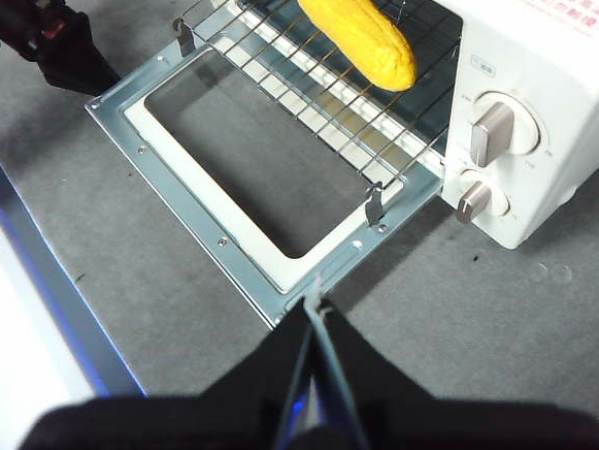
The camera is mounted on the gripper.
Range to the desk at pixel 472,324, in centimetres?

About 33.7 centimetres.

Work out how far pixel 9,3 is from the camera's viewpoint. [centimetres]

About 38.3 centimetres from the camera.

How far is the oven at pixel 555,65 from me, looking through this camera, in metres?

Roughly 0.177 metres.

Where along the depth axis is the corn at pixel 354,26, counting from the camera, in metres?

Its depth is about 0.324 metres.

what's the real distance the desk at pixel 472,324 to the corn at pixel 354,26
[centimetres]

~23.0 centimetres

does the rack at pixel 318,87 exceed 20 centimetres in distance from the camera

yes

